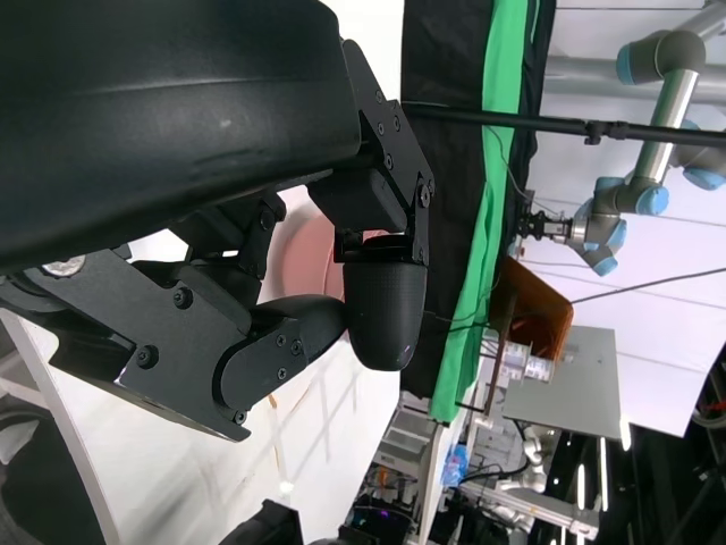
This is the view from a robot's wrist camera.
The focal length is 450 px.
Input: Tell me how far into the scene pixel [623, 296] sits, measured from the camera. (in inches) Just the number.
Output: 77.9
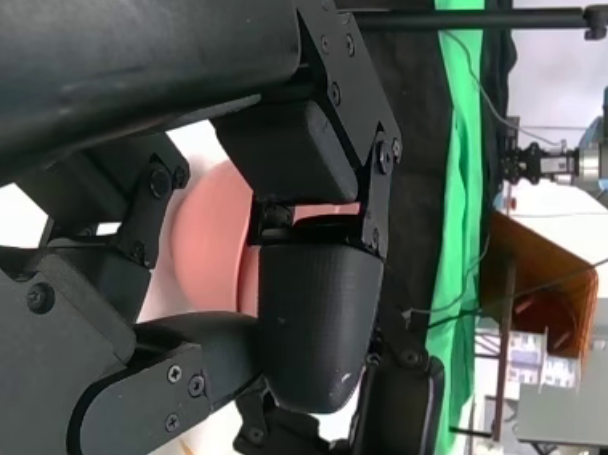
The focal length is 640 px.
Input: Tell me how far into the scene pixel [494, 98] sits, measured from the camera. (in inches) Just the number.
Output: 46.2
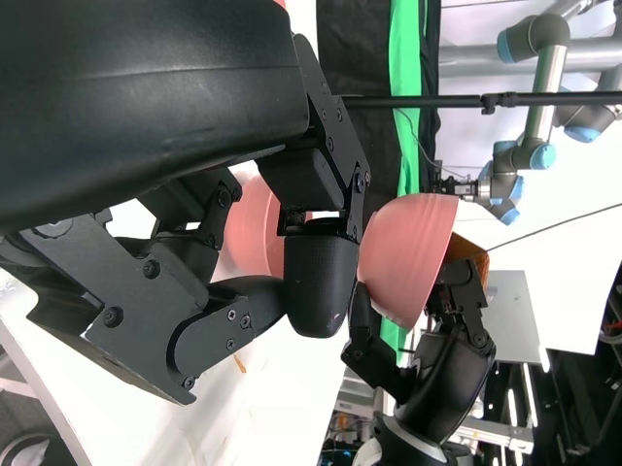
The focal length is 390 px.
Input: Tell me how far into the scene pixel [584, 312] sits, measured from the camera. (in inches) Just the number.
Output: 81.4
